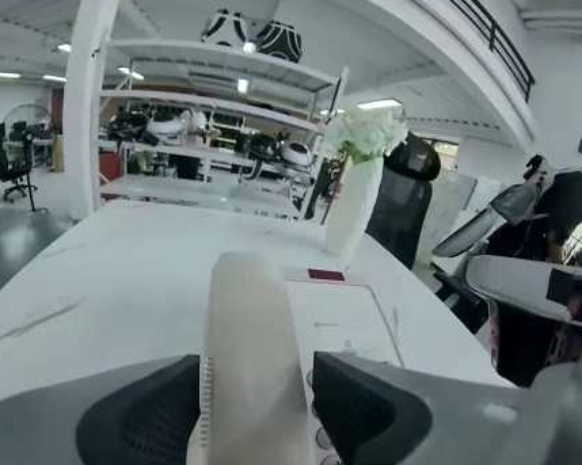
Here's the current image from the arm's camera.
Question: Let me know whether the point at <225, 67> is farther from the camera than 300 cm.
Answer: No

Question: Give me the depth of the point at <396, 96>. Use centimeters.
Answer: 315.1 cm.

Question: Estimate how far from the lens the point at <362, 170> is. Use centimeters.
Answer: Looks like 35.3 cm.

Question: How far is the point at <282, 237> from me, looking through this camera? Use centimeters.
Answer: About 43.0 cm from the camera.

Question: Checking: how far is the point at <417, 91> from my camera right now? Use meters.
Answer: The camera is 2.687 m from the point at <417, 91>.

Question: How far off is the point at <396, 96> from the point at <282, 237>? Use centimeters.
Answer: My estimate is 409.8 cm.

